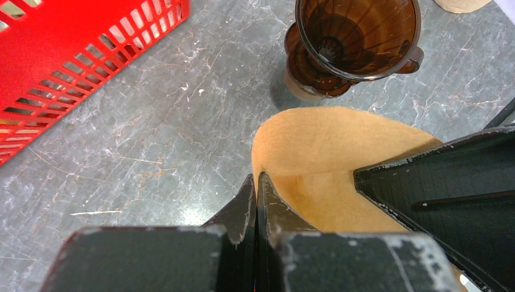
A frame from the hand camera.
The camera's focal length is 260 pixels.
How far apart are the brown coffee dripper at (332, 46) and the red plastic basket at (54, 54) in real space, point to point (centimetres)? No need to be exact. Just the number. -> 28
